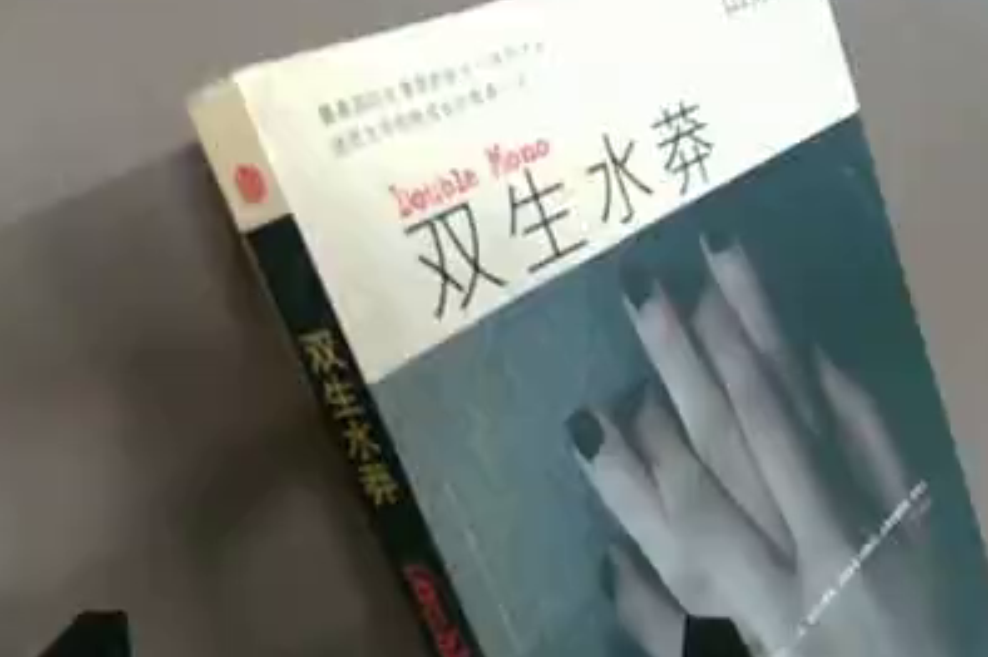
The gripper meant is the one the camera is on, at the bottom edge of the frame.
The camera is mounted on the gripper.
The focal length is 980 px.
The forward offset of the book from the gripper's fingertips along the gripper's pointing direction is 3 centimeters.
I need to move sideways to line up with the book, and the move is 3 centimeters to the right.
